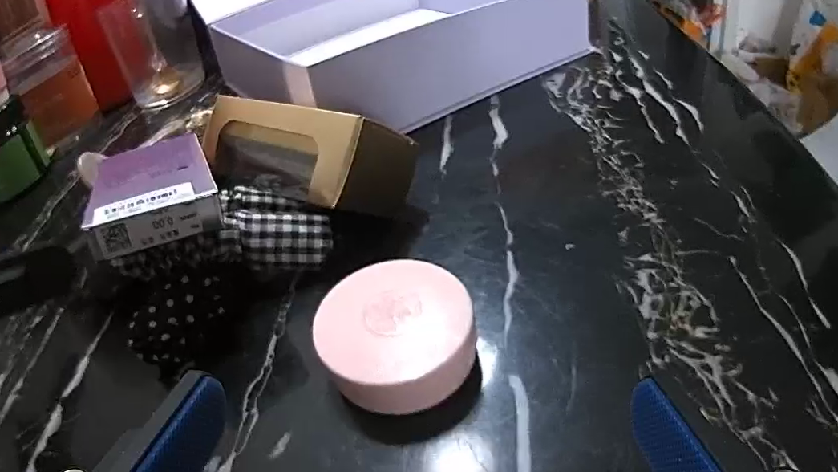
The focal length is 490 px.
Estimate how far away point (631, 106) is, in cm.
27.3
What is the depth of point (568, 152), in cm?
24.2
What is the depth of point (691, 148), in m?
0.231
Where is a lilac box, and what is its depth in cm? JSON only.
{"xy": [320, 15], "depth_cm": 42.5}
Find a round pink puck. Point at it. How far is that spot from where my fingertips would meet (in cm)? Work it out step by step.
Where the fingertips would meet: at (433, 364), depth ≈ 12.9 cm
Round pink puck: at (391, 327), depth ≈ 14.4 cm
Ahead = object depth - fingertip depth = 14.4 - 12.9 = 1.5 cm
Right of the fingertips ≈ -1.2 cm
Down from the fingertips ≈ -0.7 cm
Straight-line distance = √(ahead² + right² + down²) = √(1.5² + (-1.2)² + (-0.7)²) = 2.0 cm
